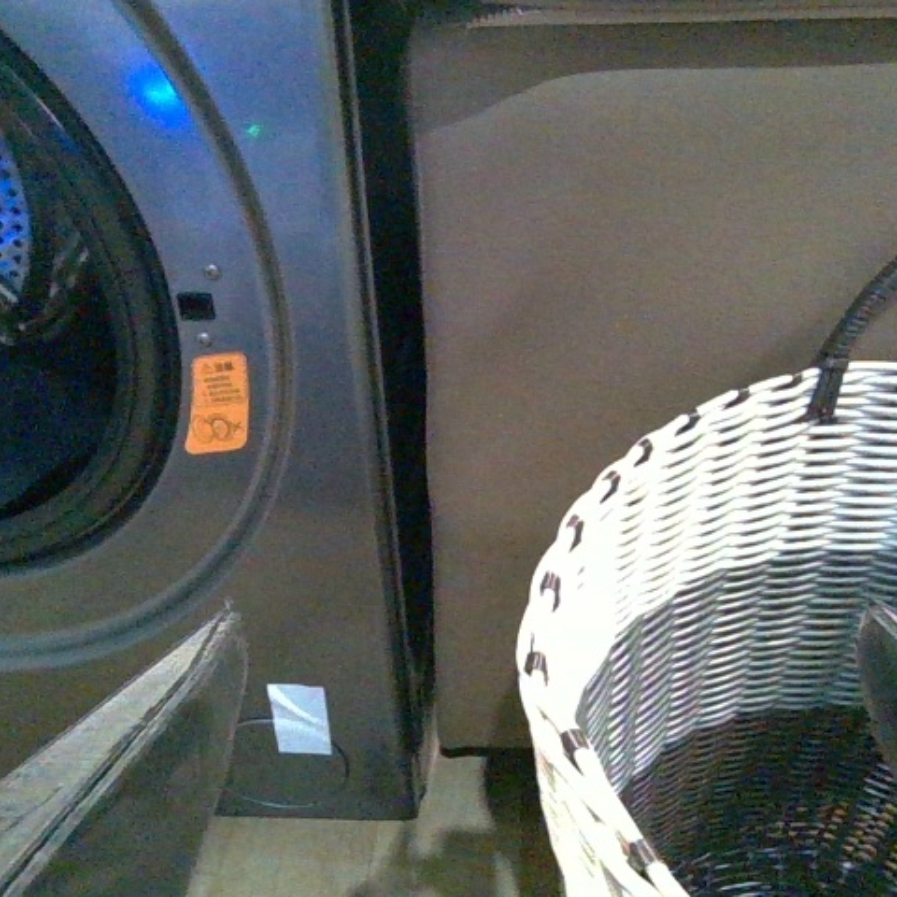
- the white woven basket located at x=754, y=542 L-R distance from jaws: 151 mm to the right
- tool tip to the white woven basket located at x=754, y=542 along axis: 268 mm
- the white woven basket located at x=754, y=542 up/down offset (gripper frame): 185 mm down
